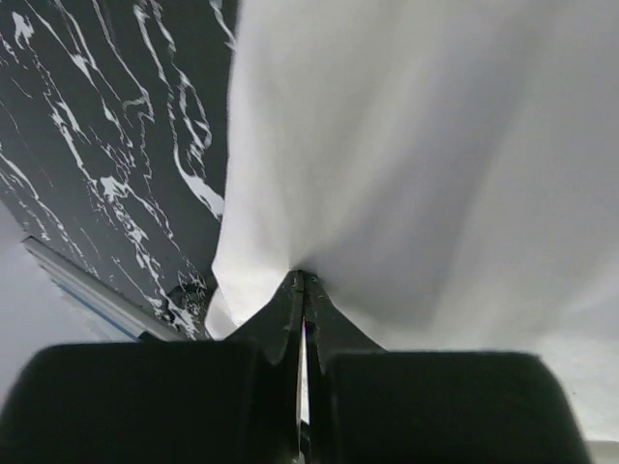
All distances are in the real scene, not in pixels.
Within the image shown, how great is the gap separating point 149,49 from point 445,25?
0.09 meters

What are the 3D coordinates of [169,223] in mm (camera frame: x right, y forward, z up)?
(-73, 194, 6)

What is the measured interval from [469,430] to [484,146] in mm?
72

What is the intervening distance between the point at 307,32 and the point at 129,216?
168 mm

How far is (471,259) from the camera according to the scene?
10.6cm

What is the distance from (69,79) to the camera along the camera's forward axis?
16.0 centimetres

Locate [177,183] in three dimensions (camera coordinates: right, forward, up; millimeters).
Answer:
(-58, 164, 23)

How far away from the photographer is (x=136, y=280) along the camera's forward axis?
0.29m

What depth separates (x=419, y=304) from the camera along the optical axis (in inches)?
5.01

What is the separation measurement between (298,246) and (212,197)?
0.146ft

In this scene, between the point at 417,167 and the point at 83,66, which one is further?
the point at 83,66

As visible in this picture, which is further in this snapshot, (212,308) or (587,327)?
(212,308)

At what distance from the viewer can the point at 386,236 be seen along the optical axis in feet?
0.38

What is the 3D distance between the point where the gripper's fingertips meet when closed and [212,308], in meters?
0.10

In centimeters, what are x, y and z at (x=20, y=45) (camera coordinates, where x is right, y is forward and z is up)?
(-12.8, 16.5, 8.4)

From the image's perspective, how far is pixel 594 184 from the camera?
3.11 inches

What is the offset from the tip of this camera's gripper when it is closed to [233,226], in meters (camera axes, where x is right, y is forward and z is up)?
(-0.029, 0.003, 0.023)

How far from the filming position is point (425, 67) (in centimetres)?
8.2

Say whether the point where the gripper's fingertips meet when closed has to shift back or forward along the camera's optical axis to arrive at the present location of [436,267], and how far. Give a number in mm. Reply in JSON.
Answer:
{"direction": "back", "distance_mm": 35}

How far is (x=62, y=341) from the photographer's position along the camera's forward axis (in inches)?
21.80

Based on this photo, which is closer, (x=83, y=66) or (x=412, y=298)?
(x=412, y=298)

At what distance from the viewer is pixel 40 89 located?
18.0cm

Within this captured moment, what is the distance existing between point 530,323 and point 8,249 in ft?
1.76

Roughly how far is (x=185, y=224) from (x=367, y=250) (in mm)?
101

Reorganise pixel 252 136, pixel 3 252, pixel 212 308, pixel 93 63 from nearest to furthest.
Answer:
pixel 252 136, pixel 93 63, pixel 212 308, pixel 3 252

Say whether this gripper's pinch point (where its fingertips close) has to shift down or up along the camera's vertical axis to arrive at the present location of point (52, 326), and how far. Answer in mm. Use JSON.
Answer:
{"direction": "down", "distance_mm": 110}

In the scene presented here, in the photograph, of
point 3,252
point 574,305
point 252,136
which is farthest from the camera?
point 3,252
